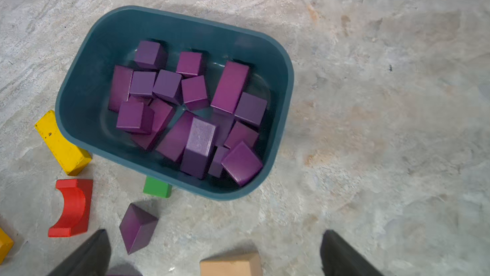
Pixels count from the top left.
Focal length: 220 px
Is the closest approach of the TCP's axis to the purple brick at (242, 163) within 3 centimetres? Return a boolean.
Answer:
false
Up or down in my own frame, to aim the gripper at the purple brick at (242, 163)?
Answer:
down
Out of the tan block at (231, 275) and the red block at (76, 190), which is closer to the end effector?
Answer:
the tan block
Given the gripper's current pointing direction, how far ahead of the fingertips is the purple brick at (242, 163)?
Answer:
roughly 11.0 centimetres
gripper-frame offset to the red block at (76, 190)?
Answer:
left by 17.0 centimetres; down by 10.4 centimetres; forward by 13.5 centimetres
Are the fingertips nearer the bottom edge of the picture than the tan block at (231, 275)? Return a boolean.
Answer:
false
